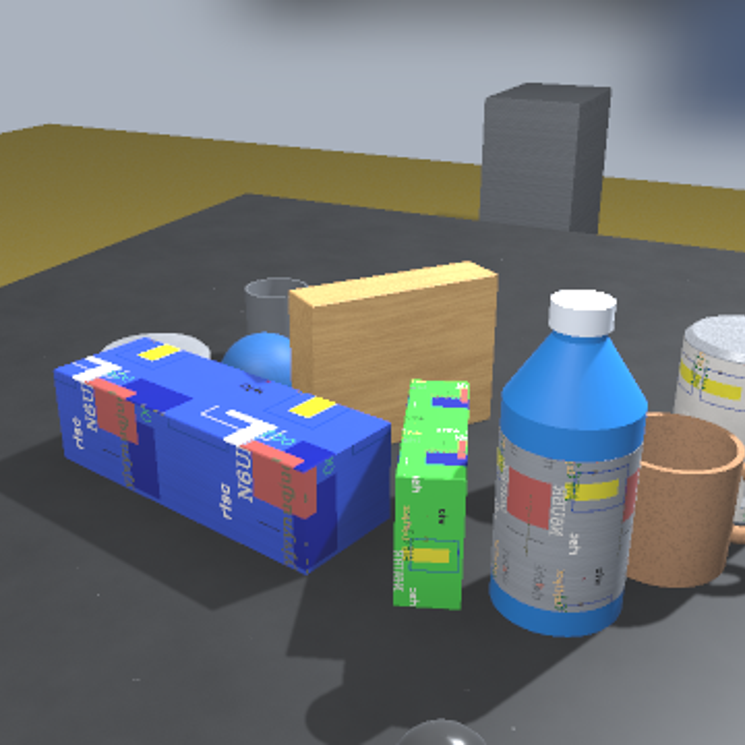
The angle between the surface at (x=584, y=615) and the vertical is 1 degree.
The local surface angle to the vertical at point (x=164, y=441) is 0 degrees.
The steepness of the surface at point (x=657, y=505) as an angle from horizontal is 90 degrees.
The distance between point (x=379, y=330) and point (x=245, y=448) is 14.6 centimetres.
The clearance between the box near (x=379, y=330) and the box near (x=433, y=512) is 6.2 centimetres.
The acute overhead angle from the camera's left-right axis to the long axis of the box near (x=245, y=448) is 38 degrees.
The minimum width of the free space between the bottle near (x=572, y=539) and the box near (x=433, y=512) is 1.5 centimetres.
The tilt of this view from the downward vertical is 67 degrees.
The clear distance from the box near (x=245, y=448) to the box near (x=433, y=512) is 0.9 centimetres.
